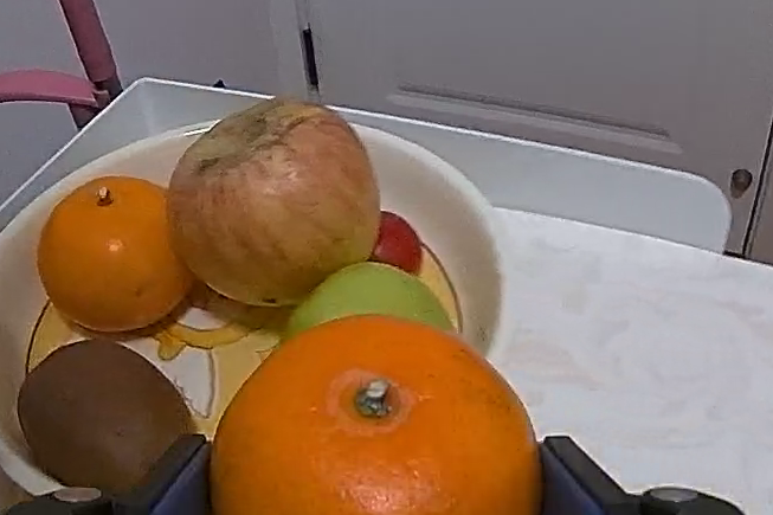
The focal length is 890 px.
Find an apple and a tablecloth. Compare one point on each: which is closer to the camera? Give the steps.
Apple: at (275, 204), depth ≈ 26.5 cm
Tablecloth: at (772, 369), depth ≈ 29.3 cm
Comparison: 26.5 < 29.3
Closer to the camera: apple
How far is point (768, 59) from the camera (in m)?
1.137
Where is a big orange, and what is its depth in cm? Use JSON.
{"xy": [375, 478], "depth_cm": 11.5}
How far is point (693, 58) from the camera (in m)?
1.187
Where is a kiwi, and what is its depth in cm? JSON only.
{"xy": [103, 413], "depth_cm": 25.2}
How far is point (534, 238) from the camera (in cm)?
35.3
